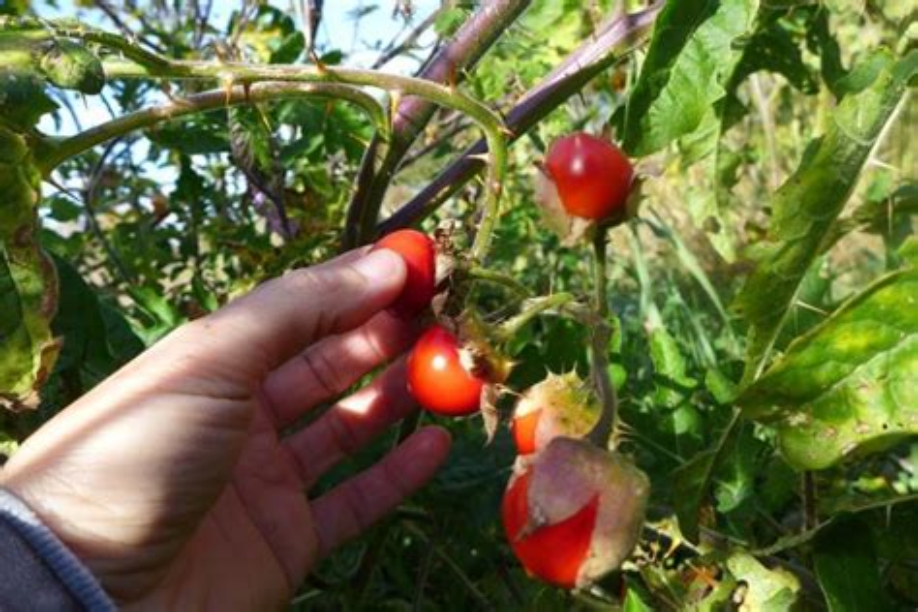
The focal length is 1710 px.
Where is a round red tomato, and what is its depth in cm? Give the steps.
Pixel: (549, 539)
Endpoints: (504, 494), (580, 570)
Apparent size = sqrt((580 - 504)^2 + (570 - 494)^2) = 107 px
Physical size: about 2.5 cm
Distance = focal length * physical size / apparent size = 1710 * 2.5 / 107 = 40.0 cm
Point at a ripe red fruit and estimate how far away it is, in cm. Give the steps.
Pixel: (574, 512)
Endpoints: (527, 570), (620, 456)
Apparent size = sqrt((620 - 527)^2 + (570 - 456)^2) = 147 px
Physical size: about 3.5 cm
Distance = focal length * physical size / apparent size = 1710 * 3.5 / 147 = 40.7 cm
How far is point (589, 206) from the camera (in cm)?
44.2
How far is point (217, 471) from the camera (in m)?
0.519
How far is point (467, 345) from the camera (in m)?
0.441
